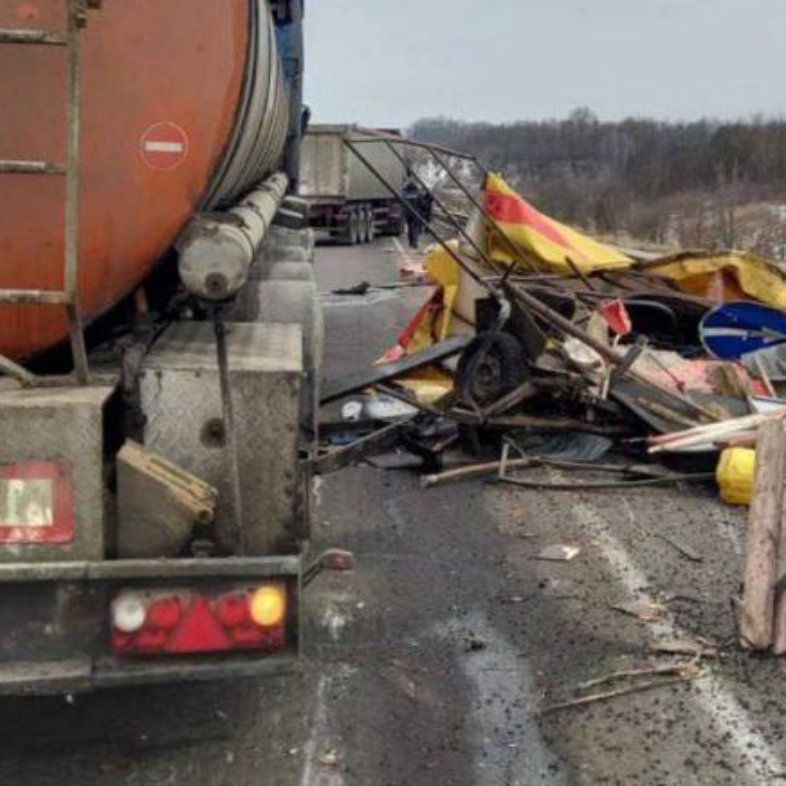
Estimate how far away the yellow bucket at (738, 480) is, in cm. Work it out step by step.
Opposite edges: (735, 446), (735, 506)
Real size: about 31.6 cm
Apparent size = 506 - 446 = 60 px
Focal length: about 1180 px
Depth = focal length * real size / apparent size = 1180 * 31.6 / 60 = 621.5 cm
